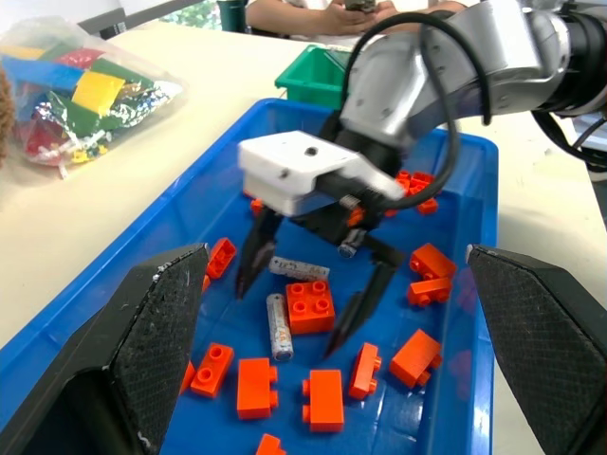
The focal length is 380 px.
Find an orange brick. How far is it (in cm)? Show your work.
Position in the image: (310, 305)
Opposite edges: (308, 281), (313, 333)
Size in pixels = √((313 - 308)² + (333 - 281)²) = 52 px
Actual size ≈ 3.6 cm
Distance from the camera = focal length × actual size / size in pixels = 380 × 3.6 / 52 = 26.3 cm
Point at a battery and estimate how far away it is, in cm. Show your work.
Position in the image: (277, 327)
Opposite edges: (275, 293), (283, 361)
Size in pixels = √((283 - 275)² + (361 - 293)²) = 68 px
Actual size ≈ 4.6 cm
Distance from the camera = focal length × actual size / size in pixels = 380 × 4.6 / 68 = 25.7 cm
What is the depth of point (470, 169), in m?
0.349
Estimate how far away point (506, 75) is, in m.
0.210
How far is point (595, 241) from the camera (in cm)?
33.8
